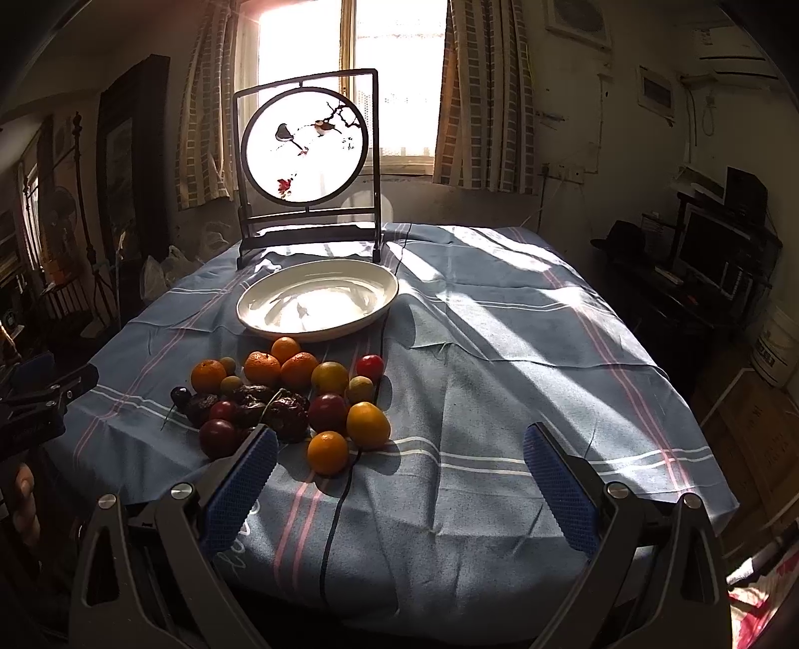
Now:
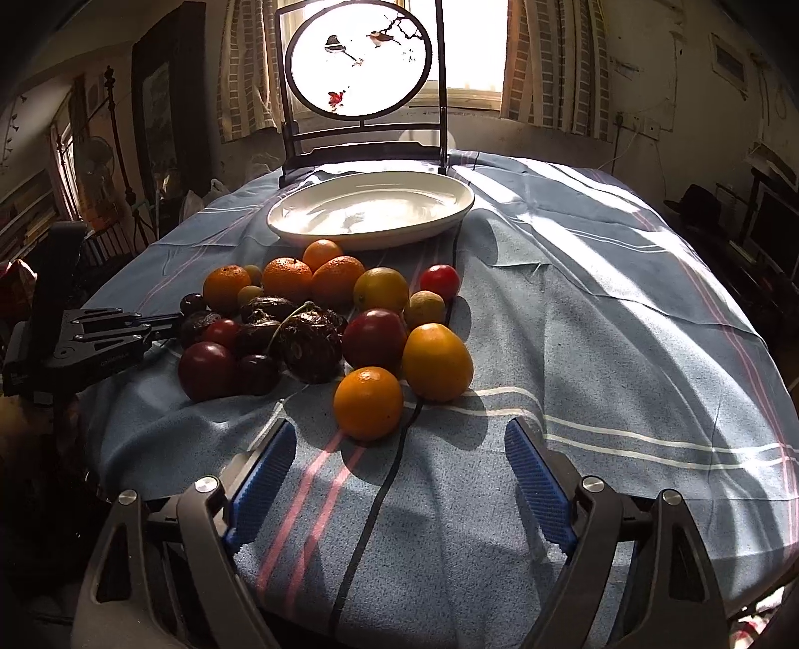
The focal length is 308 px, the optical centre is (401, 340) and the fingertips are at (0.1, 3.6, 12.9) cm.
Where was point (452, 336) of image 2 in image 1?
[375, 409]
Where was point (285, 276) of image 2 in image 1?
[262, 369]
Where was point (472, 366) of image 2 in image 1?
[389, 426]
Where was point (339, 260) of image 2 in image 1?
[299, 357]
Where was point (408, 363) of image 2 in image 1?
[350, 427]
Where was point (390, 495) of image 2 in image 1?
[346, 502]
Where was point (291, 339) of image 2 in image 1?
[275, 416]
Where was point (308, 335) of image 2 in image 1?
[287, 414]
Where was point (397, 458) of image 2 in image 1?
[348, 482]
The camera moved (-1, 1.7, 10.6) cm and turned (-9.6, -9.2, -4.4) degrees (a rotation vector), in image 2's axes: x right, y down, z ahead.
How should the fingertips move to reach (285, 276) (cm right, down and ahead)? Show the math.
In image 1: (262, 369)
Lens distortion: too large to triangulate
Depth ≈ 22.2 cm
Right of the camera ≈ -8.9 cm
Down from the camera ≈ -4.9 cm
From the fingertips = (right, down, depth) − fingertips = (-8.9, -4.9, 22.2) − (0.1, 3.6, 12.9) = (-9.0, -8.5, 9.3) cm
Would the fingertips close on that exact spot? no
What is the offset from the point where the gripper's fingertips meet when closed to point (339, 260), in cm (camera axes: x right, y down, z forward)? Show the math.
In image 1: (299, 357)
Lens distortion: too large to triangulate
Depth ≈ 21.9 cm
Right of the camera ≈ -4.6 cm
Down from the camera ≈ -5.8 cm
From the fingertips = (right, down, depth) − fingertips = (-4.6, -5.8, 21.9) − (0.1, 3.6, 12.9) = (-4.7, -9.4, 9.0) cm
Would the fingertips close on that exact spot? no
